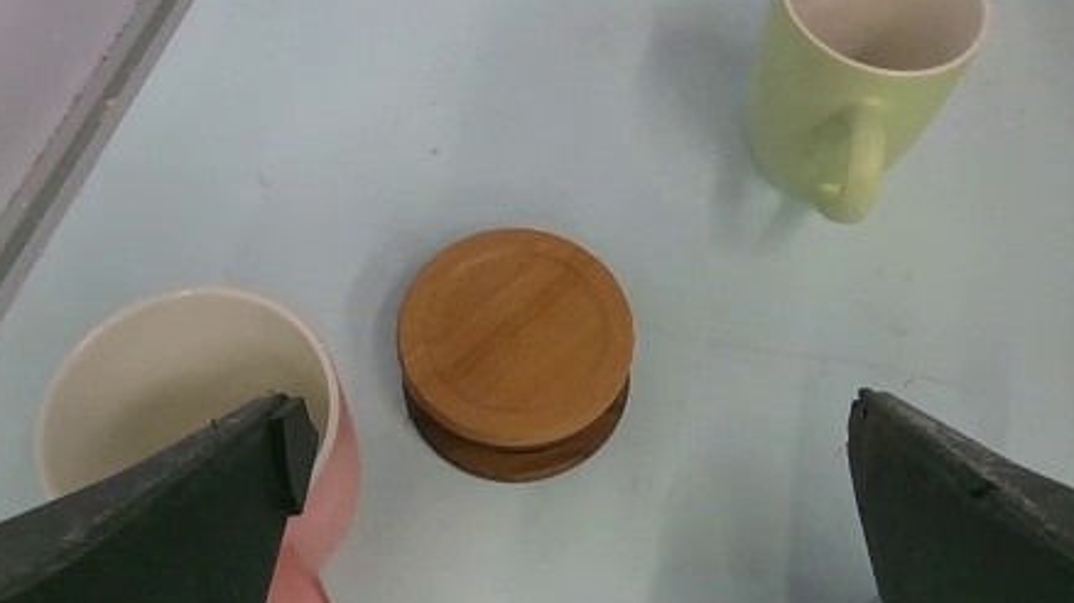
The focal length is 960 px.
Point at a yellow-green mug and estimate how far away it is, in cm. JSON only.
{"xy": [876, 20], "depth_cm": 40.6}
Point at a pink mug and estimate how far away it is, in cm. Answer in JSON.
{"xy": [177, 361], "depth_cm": 29.8}
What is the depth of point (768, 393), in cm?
39.1
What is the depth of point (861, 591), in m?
0.356
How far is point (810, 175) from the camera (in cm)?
40.2
